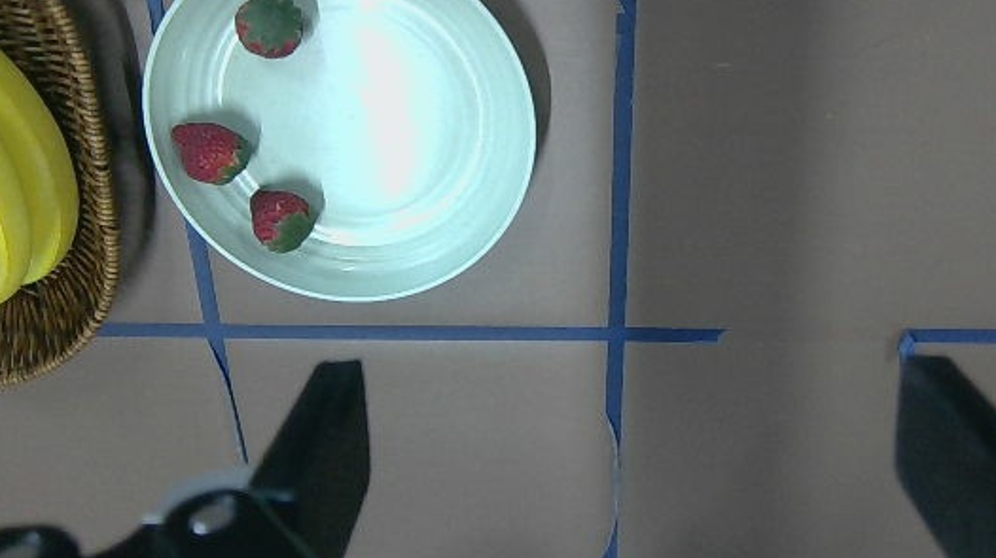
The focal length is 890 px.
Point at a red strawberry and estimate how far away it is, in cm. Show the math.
Pixel: (213, 150)
Opposite edges: (210, 123), (210, 182)
Span in the image = 182 - 123 = 59 px
True span ≈ 3.0 cm
Distance = focal length * true span / span in the image = 890 * 3.0 / 59 = 45.3 cm
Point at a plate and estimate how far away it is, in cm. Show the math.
Pixel: (396, 120)
Opposite edges: (144, 117), (533, 117)
Span in the image = 533 - 144 = 389 px
True span ≈ 19.5 cm
Distance = focal length * true span / span in the image = 890 * 19.5 / 389 = 44.6 cm
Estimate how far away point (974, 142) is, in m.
0.47
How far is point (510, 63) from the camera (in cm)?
43.3
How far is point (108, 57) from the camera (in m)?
0.46
